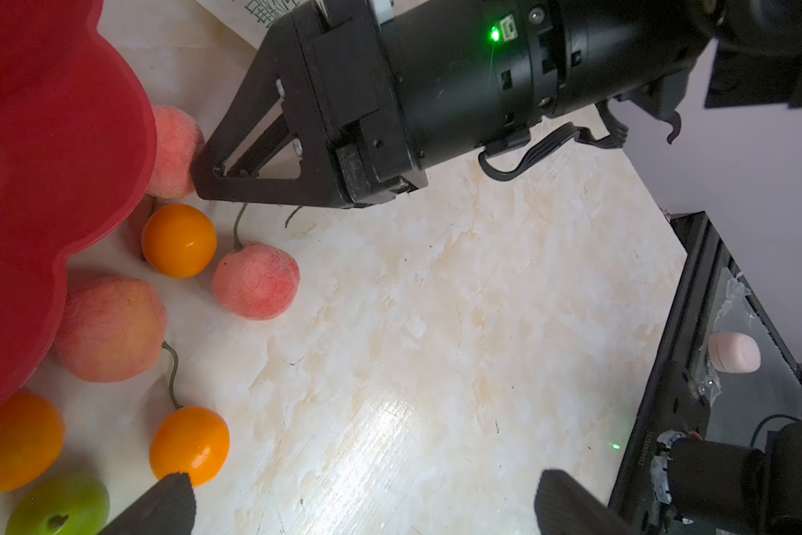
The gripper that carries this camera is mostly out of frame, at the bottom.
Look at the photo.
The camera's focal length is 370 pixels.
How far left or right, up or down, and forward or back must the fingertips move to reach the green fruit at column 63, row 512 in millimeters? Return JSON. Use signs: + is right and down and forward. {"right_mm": -105, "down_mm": 38, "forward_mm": 23}
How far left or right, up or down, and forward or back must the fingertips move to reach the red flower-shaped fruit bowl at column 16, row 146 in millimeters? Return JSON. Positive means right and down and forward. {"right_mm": -151, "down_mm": -67, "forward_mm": 112}
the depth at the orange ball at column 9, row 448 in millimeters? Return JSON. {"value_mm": 130}
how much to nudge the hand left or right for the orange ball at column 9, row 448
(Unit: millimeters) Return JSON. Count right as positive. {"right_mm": -124}
